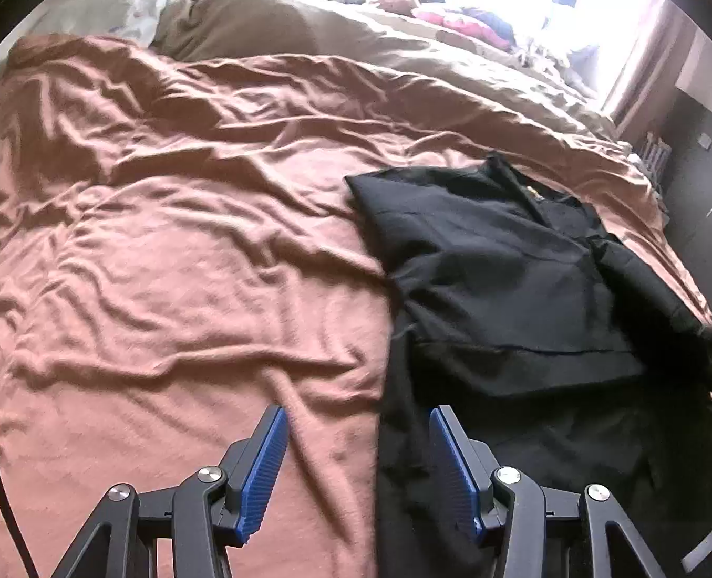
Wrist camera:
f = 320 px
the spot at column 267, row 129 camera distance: 15 inches
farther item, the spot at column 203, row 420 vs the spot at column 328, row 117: The spot at column 328, row 117
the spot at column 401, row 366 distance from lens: 7 inches
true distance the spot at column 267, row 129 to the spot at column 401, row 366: 14 inches
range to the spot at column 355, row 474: 6 inches
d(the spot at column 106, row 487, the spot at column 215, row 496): 5 inches
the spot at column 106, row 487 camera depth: 5 inches
